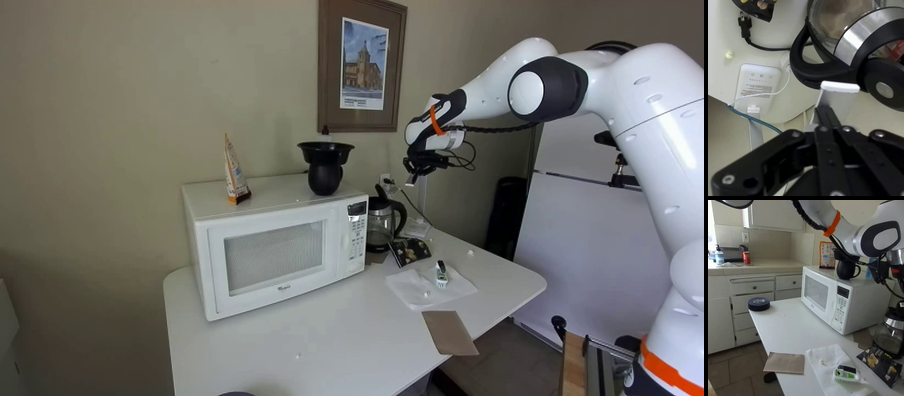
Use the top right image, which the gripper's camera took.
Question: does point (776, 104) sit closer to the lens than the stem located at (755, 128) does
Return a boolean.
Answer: false

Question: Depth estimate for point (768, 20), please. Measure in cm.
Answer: Around 37.0 centimeters.

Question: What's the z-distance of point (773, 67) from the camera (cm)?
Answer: Maybe 51.9 centimeters.

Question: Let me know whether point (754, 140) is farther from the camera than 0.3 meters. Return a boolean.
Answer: true

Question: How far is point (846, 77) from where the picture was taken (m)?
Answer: It's 0.306 meters away.

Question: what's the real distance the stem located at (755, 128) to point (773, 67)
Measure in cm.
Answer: Around 17.5 centimeters.

